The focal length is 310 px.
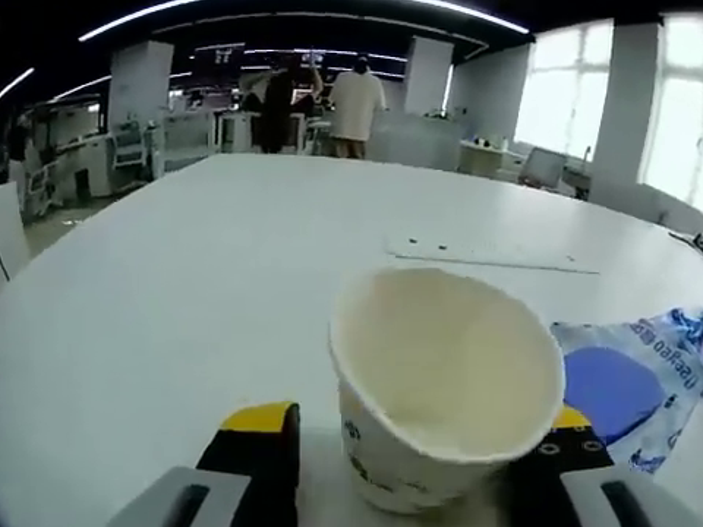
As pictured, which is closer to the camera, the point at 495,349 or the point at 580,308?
the point at 495,349

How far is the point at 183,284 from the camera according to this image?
22.5 centimetres

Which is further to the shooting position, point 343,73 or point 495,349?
point 343,73

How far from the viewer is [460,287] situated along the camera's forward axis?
0.10m

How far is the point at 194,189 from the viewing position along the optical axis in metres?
0.47

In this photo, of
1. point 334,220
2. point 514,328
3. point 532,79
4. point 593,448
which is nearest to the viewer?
point 593,448

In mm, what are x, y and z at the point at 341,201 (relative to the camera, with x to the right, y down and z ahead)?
(-15, -92, 452)

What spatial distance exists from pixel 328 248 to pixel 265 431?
0.752 ft

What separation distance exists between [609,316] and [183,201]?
0.56 m

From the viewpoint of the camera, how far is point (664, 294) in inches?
10.71

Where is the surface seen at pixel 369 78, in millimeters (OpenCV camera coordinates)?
(91, -1514, 2214)

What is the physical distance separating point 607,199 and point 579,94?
140.1cm

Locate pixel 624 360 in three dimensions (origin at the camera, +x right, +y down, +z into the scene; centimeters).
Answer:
(19.5, 7.2, 15.1)

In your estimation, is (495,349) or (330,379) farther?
(330,379)

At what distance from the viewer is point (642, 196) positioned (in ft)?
5.44

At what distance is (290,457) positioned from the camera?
0.08 meters

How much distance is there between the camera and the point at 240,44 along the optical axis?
97.29 inches

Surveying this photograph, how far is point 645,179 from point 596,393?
2864 mm

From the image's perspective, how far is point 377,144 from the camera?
144.2 centimetres

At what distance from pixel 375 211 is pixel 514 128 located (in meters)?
4.53

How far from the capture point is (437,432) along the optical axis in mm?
105

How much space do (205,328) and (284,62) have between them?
10.697ft

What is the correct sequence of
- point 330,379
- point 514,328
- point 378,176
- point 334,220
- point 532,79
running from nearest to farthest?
point 514,328 → point 330,379 → point 334,220 → point 378,176 → point 532,79
